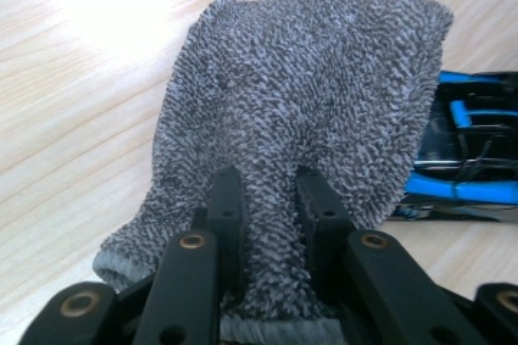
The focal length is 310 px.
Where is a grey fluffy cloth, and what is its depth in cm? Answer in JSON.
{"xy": [302, 85], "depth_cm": 9.9}
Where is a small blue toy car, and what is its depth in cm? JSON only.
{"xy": [474, 181], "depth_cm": 11.5}
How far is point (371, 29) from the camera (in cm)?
10.6
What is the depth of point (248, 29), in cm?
11.6
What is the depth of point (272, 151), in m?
0.092
